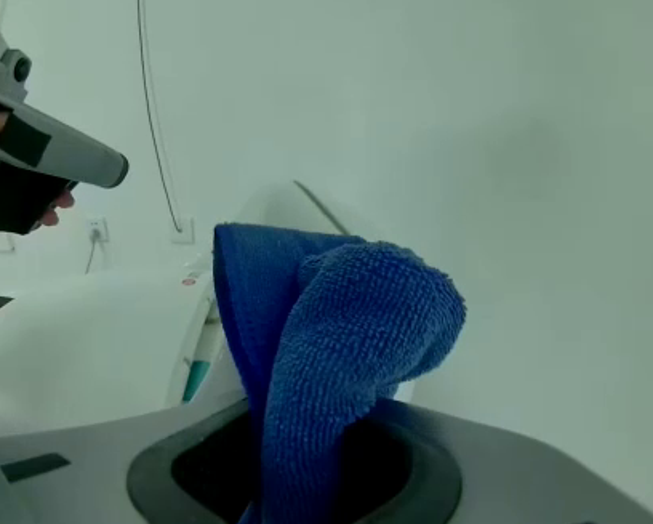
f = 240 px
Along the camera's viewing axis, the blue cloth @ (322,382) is 69 mm out.
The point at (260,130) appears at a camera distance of 711 mm.
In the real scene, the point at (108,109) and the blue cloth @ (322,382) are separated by 997 mm, point to point.
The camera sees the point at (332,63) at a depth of 676 mm.
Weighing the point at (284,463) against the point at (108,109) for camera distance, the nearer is the point at (284,463).
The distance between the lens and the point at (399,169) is 633 mm.
